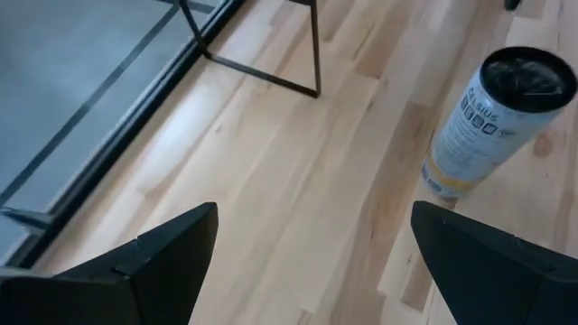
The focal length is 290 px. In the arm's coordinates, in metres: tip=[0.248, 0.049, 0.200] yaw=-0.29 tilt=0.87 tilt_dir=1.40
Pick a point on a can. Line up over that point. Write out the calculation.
Can: at (520, 89)
Where the gripper would land: (332, 287)
Gap right in the picture: about 0.130 m
Gap up in the picture: about 0.095 m
Picture right, in the arm's axes = (cos(yaw), sin(yaw)) = (cos(-0.29), sin(-0.29)) = (0.958, -0.286)
Picture up, in the arm's axes = (-sin(yaw), cos(yaw)) = (0.286, 0.958)
Move = gap right * picture right + gap up * picture up = 0.130 * (0.958, -0.286) + 0.095 * (0.286, 0.958) = (0.152, 0.054) m
Goal = tip + move = (0.248, 0.049) + (0.152, 0.054) = (0.400, 0.103) m
Length of the move = sqrt(0.152^2 + 0.054^2) = 0.161 m
Lined up already (within 0.02 m)? 0.161 >= 0.02, so no
